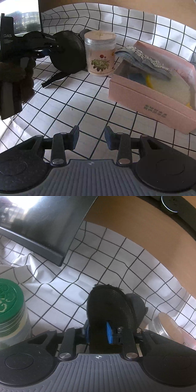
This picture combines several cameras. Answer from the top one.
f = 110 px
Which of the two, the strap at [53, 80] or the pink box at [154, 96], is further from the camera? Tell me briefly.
Probably the strap.

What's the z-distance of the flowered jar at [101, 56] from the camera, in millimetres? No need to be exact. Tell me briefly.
Around 238 millimeters.

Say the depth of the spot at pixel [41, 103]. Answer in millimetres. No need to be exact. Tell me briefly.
Around 230 millimeters.

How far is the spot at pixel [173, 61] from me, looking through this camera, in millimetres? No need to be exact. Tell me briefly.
262 millimeters from the camera.

